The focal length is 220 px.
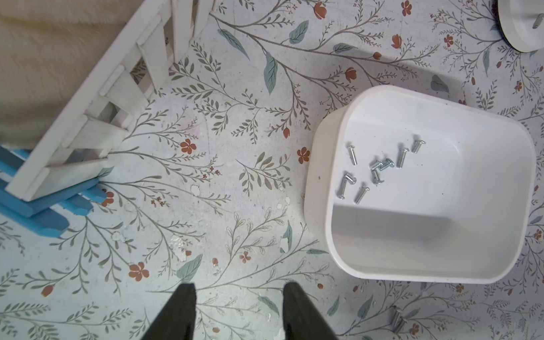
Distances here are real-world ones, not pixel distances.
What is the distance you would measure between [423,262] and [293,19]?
289mm

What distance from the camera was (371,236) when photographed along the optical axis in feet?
0.950

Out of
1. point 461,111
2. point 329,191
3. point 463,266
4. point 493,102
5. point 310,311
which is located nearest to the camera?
point 310,311

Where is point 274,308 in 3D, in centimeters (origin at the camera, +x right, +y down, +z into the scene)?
(0.1, 14.7, 25.8)

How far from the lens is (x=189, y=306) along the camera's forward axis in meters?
0.081

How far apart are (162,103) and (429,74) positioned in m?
0.324

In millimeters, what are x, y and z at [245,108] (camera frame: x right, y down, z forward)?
(-30, -60, 233)

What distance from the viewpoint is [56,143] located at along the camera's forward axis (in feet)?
0.327

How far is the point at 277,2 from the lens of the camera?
0.773 ft

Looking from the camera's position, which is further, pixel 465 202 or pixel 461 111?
pixel 465 202

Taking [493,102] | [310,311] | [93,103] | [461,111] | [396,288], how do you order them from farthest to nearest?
[493,102], [396,288], [461,111], [93,103], [310,311]

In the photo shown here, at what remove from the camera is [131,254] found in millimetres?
204

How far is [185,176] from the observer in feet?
0.711

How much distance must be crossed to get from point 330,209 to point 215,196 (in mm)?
111

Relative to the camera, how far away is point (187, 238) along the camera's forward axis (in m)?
0.221

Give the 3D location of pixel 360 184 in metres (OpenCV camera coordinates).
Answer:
(0.103, 0.017, 0.283)

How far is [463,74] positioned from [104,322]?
1.639 feet

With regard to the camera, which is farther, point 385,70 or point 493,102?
point 493,102

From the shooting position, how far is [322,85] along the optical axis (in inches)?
10.34

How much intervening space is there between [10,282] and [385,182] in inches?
15.61

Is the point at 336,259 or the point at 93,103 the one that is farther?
the point at 336,259

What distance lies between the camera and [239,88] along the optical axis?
0.230 meters

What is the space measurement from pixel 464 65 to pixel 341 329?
353 millimetres
